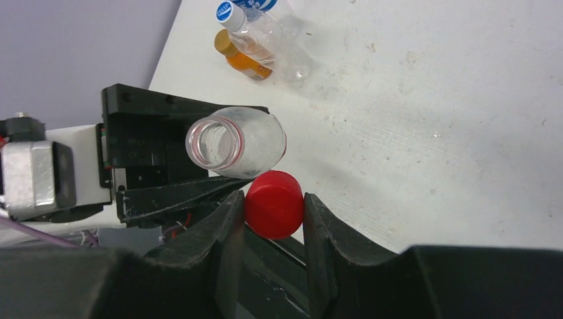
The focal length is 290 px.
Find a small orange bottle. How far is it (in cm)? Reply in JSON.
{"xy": [241, 62], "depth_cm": 51.5}
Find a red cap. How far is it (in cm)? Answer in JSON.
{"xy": [274, 202], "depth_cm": 13.7}
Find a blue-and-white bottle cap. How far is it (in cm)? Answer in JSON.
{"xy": [231, 18], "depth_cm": 36.4}
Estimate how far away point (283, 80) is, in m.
0.555
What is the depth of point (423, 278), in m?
0.035
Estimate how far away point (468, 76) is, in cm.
40.6
